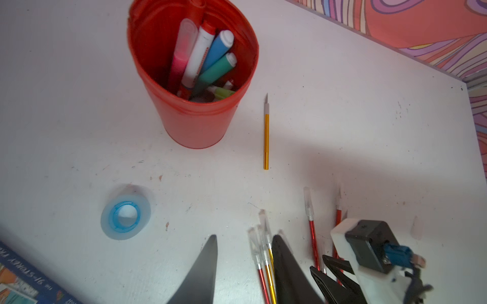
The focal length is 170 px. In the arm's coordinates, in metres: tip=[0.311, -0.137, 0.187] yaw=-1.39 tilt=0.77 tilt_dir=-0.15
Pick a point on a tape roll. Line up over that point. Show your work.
Tape roll: pixel (122, 223)
Spot straight below the gripper: (209, 215)
Gap right in the picture ≈ -0.111 m
Gap up in the picture ≈ -0.005 m
Picture right, in the arm's axes = (cos(yaw), sin(yaw)) = (cos(-1.39), sin(-1.39)) = (0.180, -0.984)
Picture up, in the arm's axes = (-sin(yaw), cos(yaw)) = (0.984, 0.180)
Move = gap right * picture right + gap up * picture up = -0.111 * (0.180, -0.984) + (-0.005) * (0.984, 0.180) = (-0.025, 0.108) m
Target = tip + move = (0.311, -0.137) + (-0.025, 0.108) = (0.286, -0.029) m
Distance to move = sqrt((-0.025)^2 + 0.108^2) = 0.111 m
Lined up before moving (within 0.02 m)? 0.111 >= 0.02, so no
